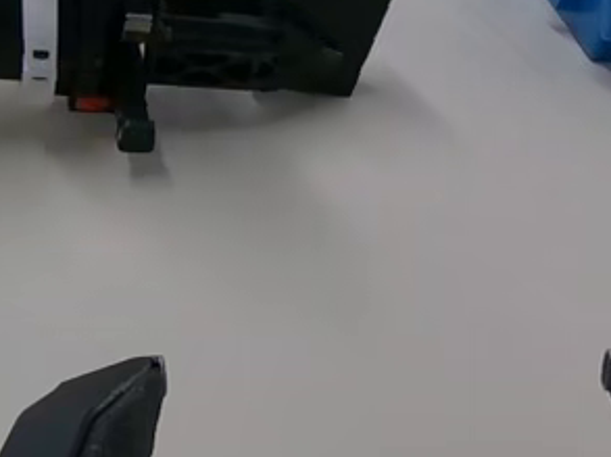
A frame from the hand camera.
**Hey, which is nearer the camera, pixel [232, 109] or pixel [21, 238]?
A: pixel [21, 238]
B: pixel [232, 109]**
A

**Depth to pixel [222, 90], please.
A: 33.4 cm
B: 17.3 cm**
A

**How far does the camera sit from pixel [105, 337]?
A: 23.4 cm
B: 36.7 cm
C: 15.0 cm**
A

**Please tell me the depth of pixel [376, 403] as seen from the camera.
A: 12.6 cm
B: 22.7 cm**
B

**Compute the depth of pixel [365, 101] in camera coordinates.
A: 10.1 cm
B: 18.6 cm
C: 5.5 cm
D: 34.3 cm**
D

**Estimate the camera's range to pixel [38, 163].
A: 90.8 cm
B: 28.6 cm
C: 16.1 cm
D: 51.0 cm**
B

